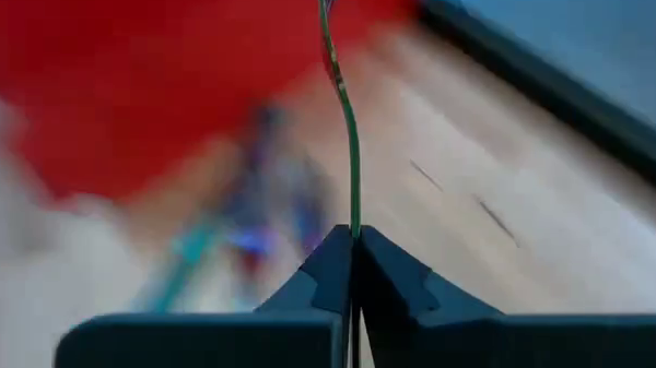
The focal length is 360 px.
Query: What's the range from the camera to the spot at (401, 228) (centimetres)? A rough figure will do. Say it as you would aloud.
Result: Twenty-one centimetres
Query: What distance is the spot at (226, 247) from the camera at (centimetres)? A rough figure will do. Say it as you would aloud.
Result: Twenty-one centimetres
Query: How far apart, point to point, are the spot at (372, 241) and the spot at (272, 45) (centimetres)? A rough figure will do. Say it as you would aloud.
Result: Seventeen centimetres
